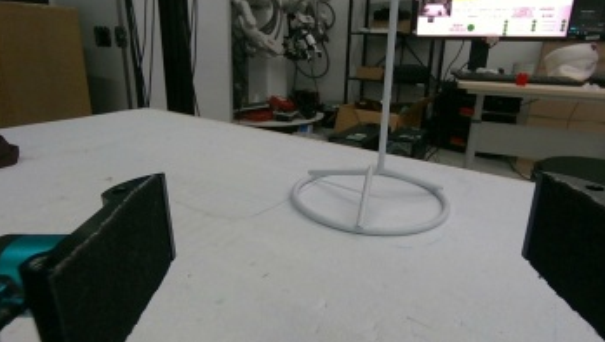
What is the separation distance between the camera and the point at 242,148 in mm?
475

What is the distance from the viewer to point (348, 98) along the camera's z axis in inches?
140.54

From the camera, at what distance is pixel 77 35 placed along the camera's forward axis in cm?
181.2

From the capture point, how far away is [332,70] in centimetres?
355.6

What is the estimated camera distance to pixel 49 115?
5.730 feet

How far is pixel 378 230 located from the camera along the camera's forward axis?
27.4cm

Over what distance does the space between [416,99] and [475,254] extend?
2958 millimetres

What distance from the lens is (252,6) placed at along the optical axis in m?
2.936

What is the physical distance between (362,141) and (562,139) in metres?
0.846

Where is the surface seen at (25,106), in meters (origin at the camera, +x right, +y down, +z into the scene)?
(-1.220, -0.283, 1.664)

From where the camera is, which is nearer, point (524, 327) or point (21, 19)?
point (524, 327)

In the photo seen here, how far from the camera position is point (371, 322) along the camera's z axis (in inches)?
7.43

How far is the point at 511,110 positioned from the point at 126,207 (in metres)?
2.685

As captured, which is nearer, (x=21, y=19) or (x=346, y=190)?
(x=346, y=190)

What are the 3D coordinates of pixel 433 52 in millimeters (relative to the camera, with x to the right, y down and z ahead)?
(1009, -907, 2884)

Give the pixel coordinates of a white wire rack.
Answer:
(369, 200)

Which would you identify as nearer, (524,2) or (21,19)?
(524,2)

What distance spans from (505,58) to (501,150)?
51.20 inches
